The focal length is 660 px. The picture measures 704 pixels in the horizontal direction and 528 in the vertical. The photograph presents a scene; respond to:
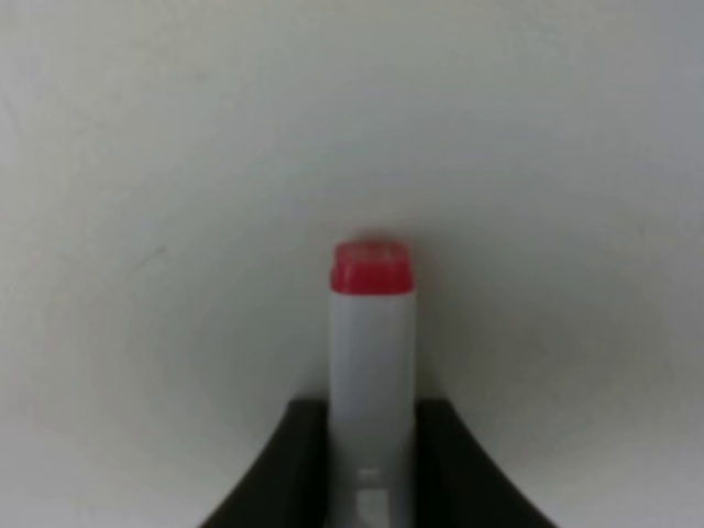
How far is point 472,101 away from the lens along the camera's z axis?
10.7cm

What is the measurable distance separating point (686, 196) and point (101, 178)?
9.7 centimetres

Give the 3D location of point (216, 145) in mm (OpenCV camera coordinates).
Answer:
(-22, -20, 109)

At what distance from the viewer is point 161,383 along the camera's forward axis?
0.392 ft

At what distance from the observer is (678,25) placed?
10.5 cm

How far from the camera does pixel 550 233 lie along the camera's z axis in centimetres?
11.3

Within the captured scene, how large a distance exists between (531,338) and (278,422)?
47mm

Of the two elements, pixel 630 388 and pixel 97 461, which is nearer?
pixel 97 461

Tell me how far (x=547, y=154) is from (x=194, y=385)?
0.073m

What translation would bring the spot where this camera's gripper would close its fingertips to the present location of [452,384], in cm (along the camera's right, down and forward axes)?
(1.4, -1.0, 0.1)

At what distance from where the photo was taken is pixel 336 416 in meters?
0.105

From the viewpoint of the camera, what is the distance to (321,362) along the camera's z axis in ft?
0.386

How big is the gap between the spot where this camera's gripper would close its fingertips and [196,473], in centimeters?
3.4

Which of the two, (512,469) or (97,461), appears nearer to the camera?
(97,461)

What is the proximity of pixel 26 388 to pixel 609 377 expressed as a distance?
10.5 cm

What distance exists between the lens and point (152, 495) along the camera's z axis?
12.5 centimetres

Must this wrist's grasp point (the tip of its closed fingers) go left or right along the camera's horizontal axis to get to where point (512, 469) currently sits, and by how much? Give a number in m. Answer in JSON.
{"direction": "right", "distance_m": 0.025}

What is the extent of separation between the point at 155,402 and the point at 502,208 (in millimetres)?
70

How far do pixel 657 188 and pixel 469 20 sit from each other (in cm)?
4.2

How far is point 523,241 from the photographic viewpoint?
0.114 m

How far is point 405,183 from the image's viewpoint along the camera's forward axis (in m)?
0.111

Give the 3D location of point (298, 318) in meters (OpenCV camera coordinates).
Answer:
(-0.009, 0.009, 0.116)

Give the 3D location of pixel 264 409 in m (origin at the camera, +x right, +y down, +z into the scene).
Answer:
(-0.016, 0.025, 0.119)
